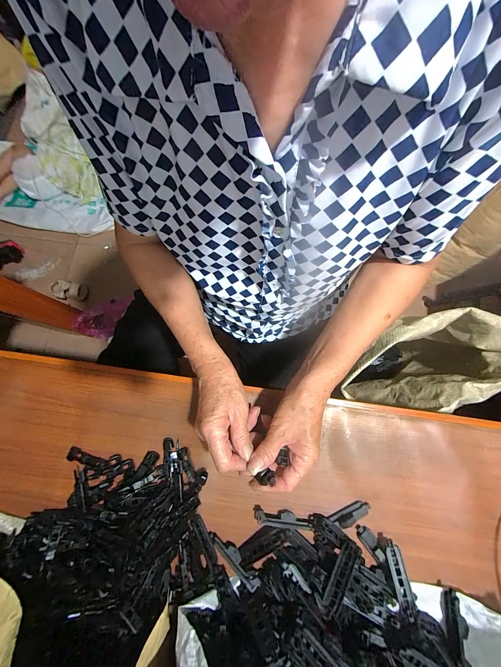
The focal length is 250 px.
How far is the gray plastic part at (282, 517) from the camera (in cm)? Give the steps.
Edge pixels: (254, 516), (311, 524)
Actual span ≈ 7.4 cm
Apparent span = √((311 − 254)² + (524 − 516)²) = 58 px
Distance = focal length × actual span ÷ apparent span = 250 × 7.4 ÷ 58 = 31.9 cm
